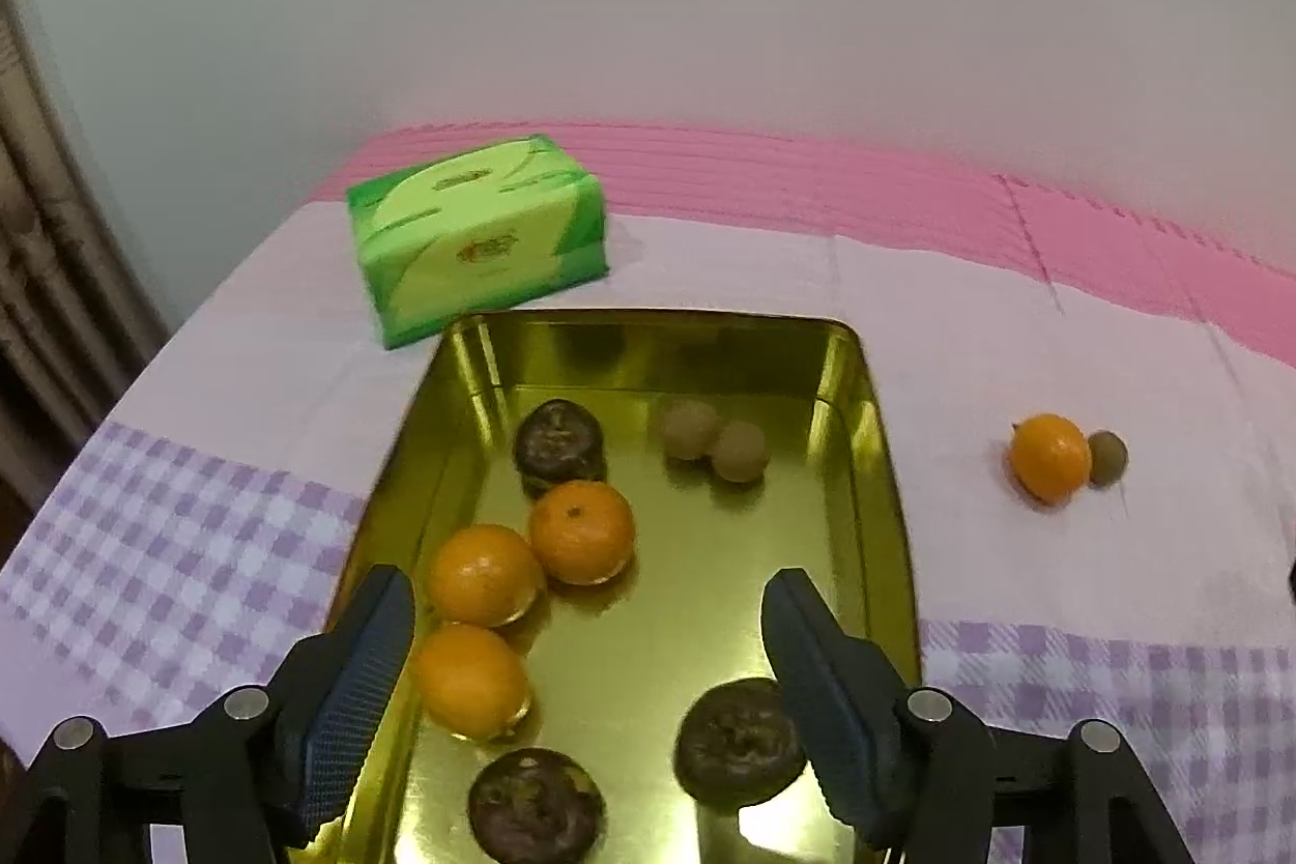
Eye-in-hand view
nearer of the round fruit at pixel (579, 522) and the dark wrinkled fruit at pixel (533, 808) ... dark wrinkled fruit
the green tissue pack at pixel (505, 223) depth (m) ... 0.314
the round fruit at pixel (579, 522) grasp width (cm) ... 3.7
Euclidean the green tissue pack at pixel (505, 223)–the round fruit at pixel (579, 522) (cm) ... 16.8
